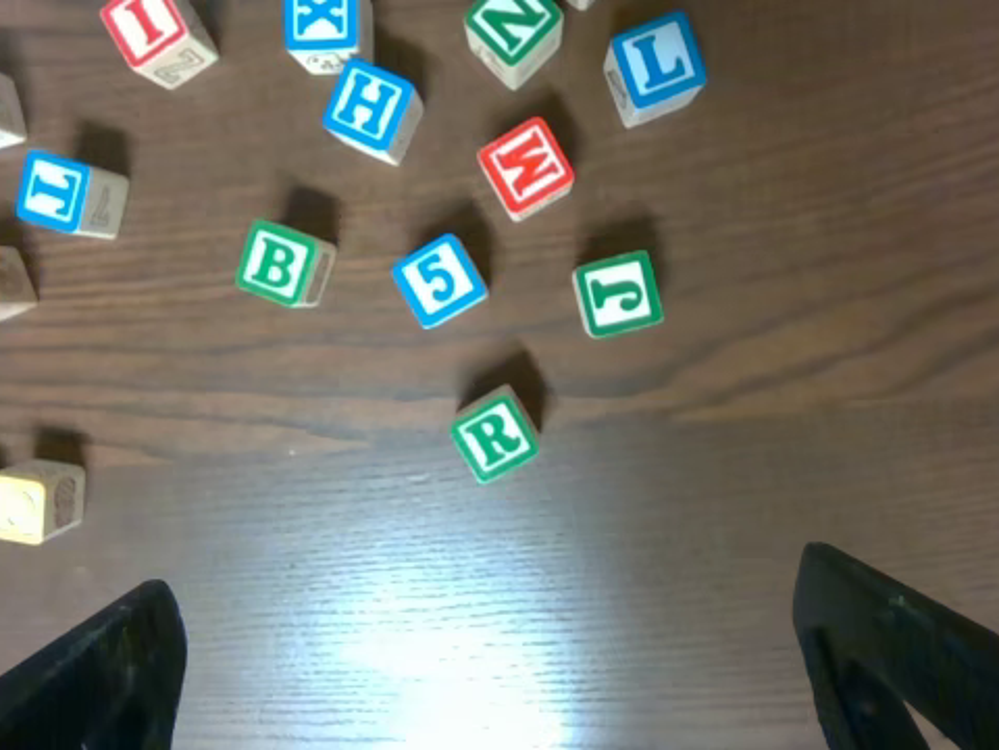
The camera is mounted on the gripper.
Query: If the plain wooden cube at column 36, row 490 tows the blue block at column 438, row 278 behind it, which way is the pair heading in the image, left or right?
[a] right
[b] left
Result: b
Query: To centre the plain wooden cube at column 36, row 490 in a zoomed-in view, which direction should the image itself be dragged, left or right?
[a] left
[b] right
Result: b
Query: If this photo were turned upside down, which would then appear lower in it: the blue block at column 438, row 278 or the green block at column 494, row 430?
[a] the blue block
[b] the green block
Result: a
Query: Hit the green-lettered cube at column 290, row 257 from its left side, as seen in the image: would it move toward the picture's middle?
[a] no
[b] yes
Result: b
